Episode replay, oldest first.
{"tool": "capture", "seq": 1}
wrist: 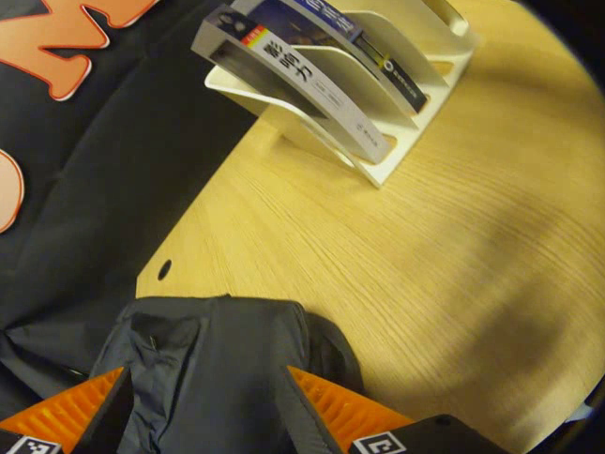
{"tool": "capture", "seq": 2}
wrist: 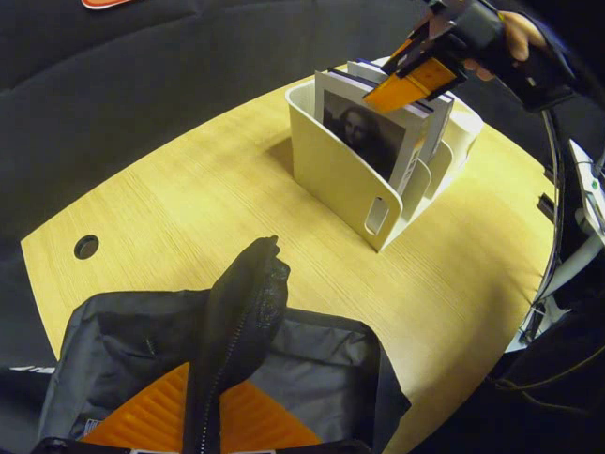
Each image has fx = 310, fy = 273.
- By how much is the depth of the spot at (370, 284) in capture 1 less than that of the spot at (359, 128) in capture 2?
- 11.5cm
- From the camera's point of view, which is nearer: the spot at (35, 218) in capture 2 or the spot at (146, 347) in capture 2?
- the spot at (146, 347) in capture 2
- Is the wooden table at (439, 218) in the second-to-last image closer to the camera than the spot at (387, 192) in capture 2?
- yes
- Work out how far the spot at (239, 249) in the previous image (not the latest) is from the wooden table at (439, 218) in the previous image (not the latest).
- 31.5cm
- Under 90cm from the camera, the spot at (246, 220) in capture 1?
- yes
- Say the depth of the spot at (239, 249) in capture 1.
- 47.4cm
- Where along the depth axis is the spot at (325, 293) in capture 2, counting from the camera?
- 45.3cm
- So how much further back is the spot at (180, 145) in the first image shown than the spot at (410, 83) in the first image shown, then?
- 33.3cm
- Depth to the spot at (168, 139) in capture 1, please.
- 63.8cm
